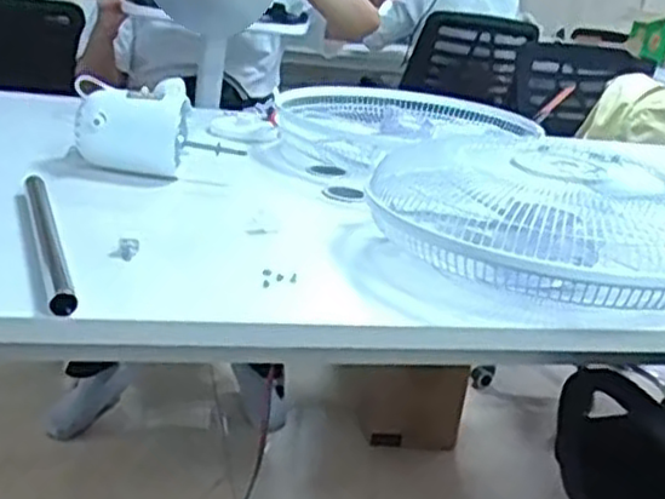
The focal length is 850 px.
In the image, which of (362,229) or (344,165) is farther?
(344,165)

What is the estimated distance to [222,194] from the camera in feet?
3.724

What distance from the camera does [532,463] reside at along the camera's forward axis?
83.71 inches

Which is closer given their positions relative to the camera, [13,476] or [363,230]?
[363,230]

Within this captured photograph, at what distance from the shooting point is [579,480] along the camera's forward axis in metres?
1.314

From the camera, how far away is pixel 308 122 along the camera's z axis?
4.757 ft

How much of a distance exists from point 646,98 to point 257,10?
1.108 meters

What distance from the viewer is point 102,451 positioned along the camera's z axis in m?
2.005

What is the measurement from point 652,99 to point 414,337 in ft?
5.894

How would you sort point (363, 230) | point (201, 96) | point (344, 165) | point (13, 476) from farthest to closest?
point (201, 96) > point (13, 476) > point (344, 165) > point (363, 230)

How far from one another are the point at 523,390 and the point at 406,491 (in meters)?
0.580

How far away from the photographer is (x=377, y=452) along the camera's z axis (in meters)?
2.134

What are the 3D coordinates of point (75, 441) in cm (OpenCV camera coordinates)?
(-60.6, 45.3, 201.0)

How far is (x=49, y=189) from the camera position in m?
1.097

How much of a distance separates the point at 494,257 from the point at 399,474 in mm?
1395

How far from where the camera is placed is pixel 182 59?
7.167ft

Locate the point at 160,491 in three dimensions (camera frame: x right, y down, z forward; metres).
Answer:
(-0.400, 0.562, 1.982)

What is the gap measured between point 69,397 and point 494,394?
118.0 centimetres

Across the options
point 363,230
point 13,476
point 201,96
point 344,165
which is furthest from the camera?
point 201,96

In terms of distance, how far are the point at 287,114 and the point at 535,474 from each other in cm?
115.4

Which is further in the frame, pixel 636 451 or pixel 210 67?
pixel 210 67

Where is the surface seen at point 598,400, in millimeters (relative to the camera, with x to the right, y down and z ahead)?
(378, 214, 1203)

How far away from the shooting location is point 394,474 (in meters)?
2.093
